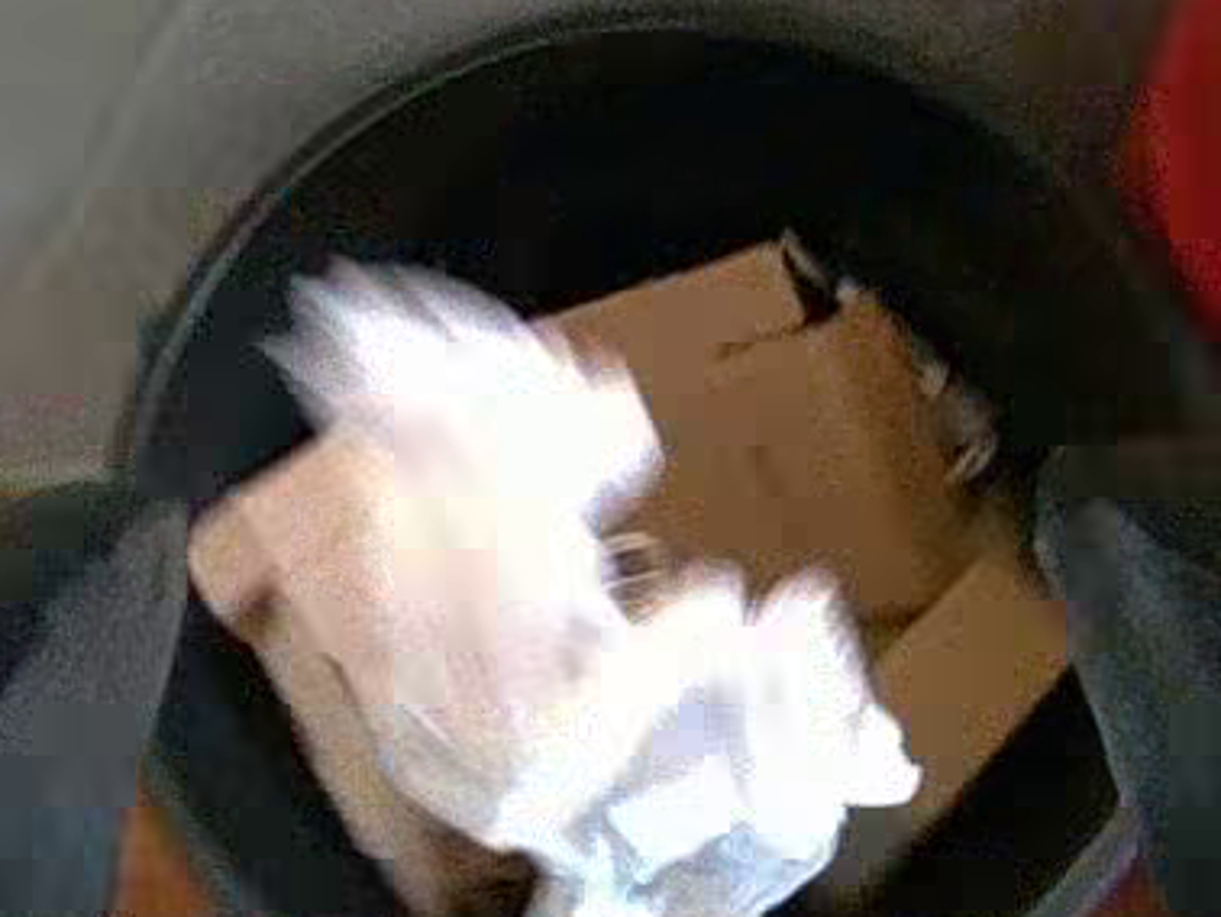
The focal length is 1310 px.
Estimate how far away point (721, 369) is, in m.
0.377
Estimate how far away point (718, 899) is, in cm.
31.4
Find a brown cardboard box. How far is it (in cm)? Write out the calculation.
Location: (970, 669)
Opposite edges: (876, 683), (979, 771)
Size in the image = sqrt((979 - 876)^2 + (771 - 683)^2) = 135 px
Actual size ≈ 3.3 cm
Distance from the camera = focal length * actual size / size in the image = 1310 * 3.3 / 135 = 32.0 cm
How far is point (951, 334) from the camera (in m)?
0.380
